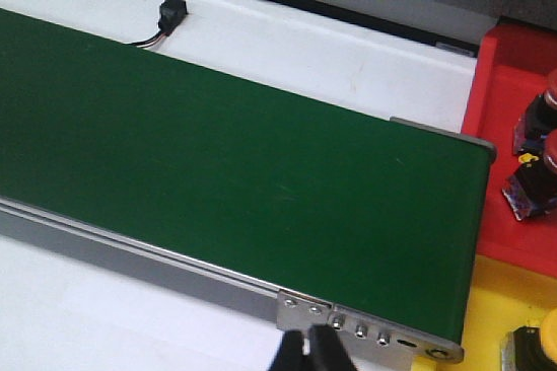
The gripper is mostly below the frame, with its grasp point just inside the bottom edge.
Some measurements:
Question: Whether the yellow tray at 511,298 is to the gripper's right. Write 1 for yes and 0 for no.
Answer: 1

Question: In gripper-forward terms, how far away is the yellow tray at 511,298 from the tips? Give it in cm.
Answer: Looks like 23.7 centimeters.

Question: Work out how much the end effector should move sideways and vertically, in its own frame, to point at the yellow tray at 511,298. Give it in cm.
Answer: It's 15.0 centimeters right and 10.7 centimeters down in the gripper's frame.

